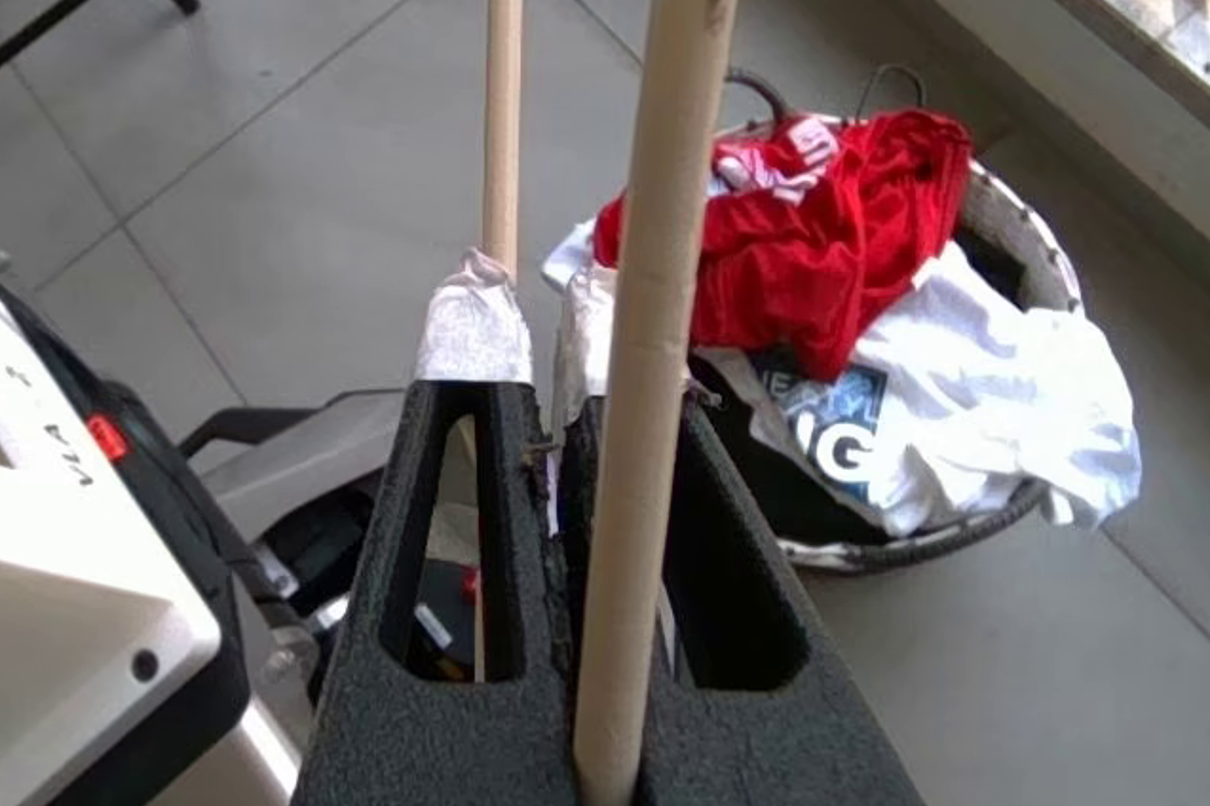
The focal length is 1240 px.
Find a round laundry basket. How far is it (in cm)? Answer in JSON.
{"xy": [831, 540], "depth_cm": 90.6}
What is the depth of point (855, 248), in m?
0.871
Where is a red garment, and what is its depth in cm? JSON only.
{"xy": [813, 259], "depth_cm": 85.7}
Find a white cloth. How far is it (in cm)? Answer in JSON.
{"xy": [973, 402], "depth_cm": 87.4}
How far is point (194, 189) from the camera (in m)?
1.526
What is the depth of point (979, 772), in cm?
111.4
